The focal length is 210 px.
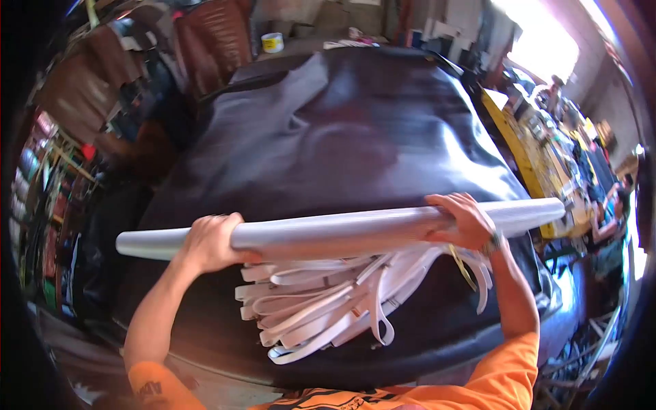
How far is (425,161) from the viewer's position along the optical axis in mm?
481

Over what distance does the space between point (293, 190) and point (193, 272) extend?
0.25 meters

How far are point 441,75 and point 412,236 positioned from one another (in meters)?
0.83

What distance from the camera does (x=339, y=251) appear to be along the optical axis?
36.4cm

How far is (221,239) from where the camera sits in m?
0.31

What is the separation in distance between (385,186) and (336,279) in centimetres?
20.9

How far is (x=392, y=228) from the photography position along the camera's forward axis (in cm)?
34.4

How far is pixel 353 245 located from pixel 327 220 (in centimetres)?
6.4

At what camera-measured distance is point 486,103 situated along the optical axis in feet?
3.66

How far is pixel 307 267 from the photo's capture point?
0.38 metres

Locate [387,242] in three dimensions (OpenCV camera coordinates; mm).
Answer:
(98, 70, 357)

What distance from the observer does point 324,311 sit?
1.187ft

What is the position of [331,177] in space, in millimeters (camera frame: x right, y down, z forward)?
(-2, -52, 441)

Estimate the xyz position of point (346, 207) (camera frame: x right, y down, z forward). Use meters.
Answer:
(0.026, 0.009, 0.374)

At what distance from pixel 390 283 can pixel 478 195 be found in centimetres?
28.4

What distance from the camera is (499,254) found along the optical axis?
264 millimetres

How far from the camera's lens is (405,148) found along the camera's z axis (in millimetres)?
519
